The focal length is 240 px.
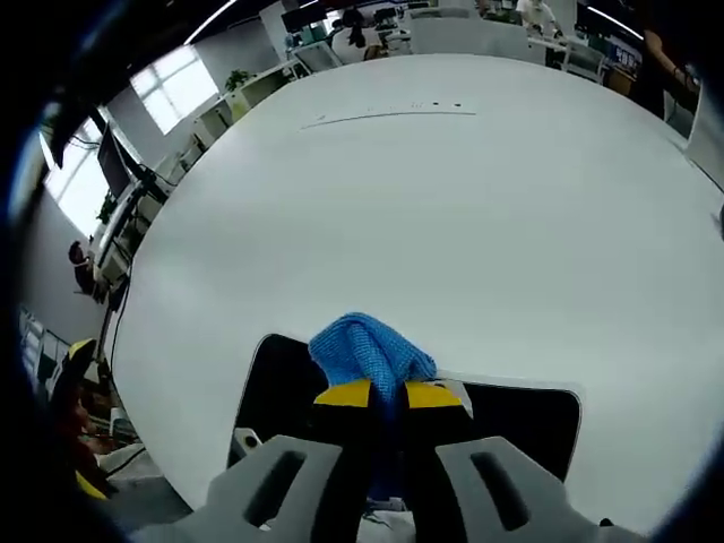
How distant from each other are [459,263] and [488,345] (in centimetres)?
6.3

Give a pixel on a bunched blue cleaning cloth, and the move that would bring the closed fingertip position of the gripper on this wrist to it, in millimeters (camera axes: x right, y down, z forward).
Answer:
[369, 353], offset (-14, -18, -19)

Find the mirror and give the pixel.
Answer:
(532, 424)

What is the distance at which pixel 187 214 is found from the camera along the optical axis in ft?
1.08

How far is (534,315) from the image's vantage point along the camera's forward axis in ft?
0.44

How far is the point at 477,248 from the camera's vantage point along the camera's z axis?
0.17 meters

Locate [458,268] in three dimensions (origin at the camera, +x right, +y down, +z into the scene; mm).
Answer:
(61, -5, 164)

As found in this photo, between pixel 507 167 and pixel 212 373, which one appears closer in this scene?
pixel 212 373

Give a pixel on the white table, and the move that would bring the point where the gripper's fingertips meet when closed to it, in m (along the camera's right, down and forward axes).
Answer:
(430, 192), offset (0.040, -0.131, 0.077)

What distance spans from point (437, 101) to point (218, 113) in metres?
4.96

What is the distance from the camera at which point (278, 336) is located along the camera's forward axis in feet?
0.55

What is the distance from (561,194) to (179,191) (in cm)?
74.6

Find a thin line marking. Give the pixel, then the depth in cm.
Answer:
(385, 114), 30.6 cm

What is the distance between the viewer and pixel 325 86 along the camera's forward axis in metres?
0.49

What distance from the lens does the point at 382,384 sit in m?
0.10

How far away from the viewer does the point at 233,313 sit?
192 millimetres

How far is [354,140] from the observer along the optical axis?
28.1 cm

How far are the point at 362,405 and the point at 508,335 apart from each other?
106mm

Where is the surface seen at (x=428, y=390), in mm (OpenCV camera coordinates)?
(23, 49, 90)

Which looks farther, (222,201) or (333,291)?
(222,201)
